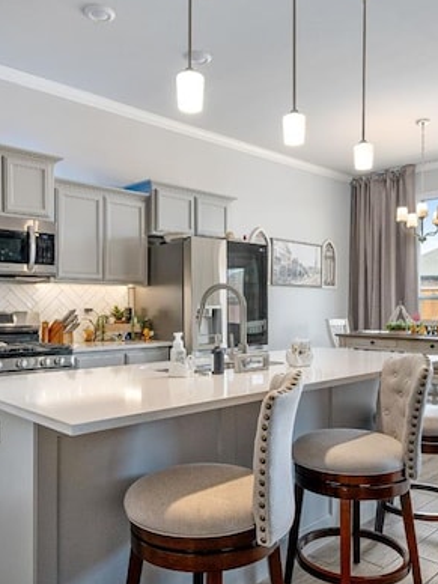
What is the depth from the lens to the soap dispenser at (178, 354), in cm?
227.0
